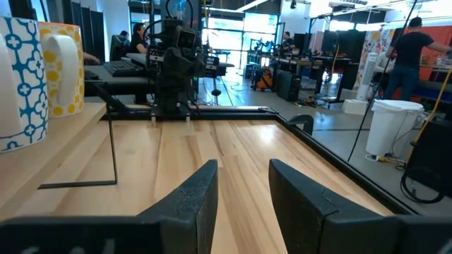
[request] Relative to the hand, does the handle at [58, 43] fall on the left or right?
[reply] left
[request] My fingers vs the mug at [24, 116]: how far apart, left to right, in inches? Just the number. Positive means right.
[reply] -7.0
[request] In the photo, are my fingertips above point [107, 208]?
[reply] Yes.
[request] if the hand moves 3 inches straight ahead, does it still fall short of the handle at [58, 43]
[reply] Yes.
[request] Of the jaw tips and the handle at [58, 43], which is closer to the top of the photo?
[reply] The handle at [58, 43].
